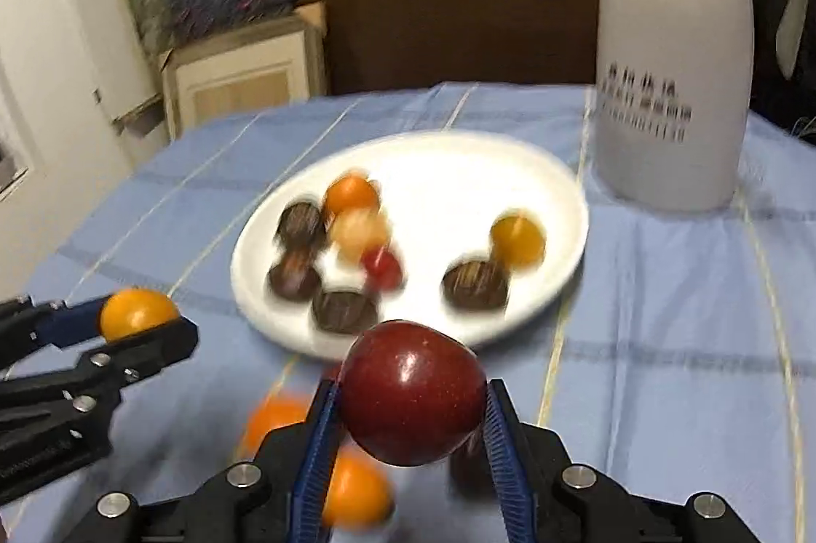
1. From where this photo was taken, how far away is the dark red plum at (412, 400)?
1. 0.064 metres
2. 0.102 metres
2
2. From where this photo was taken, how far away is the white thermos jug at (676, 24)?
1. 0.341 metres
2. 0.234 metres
2
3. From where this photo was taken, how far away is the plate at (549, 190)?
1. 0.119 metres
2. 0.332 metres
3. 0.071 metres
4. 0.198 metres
2
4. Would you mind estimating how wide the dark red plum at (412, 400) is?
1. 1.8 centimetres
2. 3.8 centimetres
2
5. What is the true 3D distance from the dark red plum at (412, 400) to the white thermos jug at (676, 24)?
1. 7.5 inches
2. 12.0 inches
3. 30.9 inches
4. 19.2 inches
2
